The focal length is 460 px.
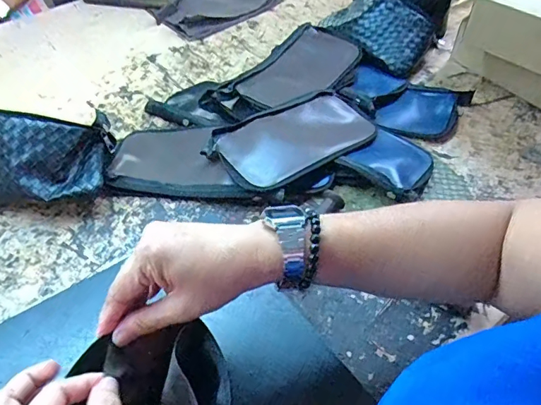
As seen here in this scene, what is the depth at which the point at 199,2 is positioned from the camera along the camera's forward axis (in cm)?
95.9

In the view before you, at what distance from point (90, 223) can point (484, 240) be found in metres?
0.436

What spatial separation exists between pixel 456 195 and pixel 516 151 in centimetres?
13.8

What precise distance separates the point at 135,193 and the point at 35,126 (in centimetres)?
13.6

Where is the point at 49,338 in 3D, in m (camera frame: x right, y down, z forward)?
(-0.210, 0.129, 0.437)

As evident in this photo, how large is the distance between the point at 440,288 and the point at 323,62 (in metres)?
0.478

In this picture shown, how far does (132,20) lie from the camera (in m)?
0.918

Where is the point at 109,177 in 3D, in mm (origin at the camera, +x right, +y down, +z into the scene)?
(-203, -32, 580)

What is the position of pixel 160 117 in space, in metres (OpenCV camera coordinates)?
(-0.164, -0.127, 0.688)

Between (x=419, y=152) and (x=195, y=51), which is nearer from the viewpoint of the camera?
(x=419, y=152)

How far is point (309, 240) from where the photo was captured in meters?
0.335

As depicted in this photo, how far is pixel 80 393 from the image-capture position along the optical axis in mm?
294

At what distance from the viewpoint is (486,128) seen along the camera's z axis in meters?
0.687

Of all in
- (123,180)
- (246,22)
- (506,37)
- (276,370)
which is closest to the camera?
(276,370)

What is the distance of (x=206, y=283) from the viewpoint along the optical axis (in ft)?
1.043

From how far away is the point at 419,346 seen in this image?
0.453 m

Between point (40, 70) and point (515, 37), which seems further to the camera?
point (40, 70)

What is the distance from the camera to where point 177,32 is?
2.847 ft

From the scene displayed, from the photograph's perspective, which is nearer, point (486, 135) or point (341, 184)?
point (341, 184)

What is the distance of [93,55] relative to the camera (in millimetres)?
839

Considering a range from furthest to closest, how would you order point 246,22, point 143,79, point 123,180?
point 246,22, point 143,79, point 123,180

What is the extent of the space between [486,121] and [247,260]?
535 millimetres

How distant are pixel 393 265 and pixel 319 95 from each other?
375 mm
